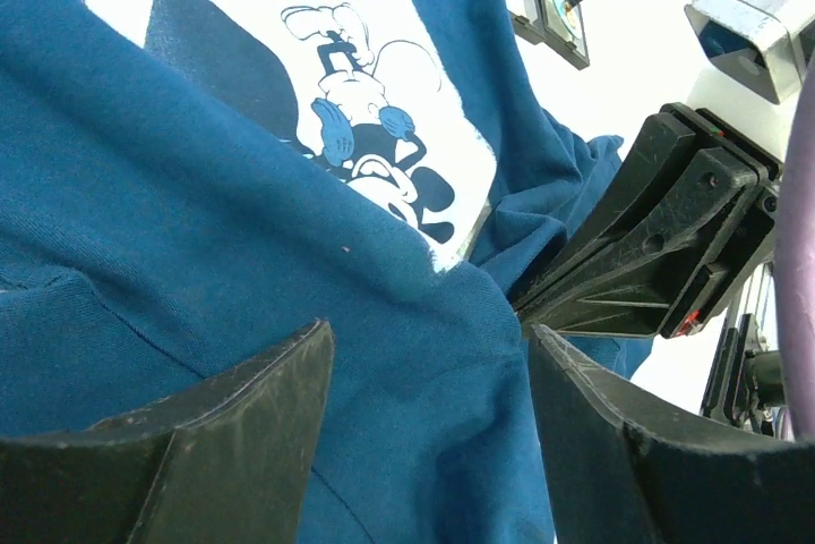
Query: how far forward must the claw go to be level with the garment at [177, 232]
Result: 2.7cm
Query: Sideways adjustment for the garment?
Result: 8.1cm left
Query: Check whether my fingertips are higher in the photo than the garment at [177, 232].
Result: no
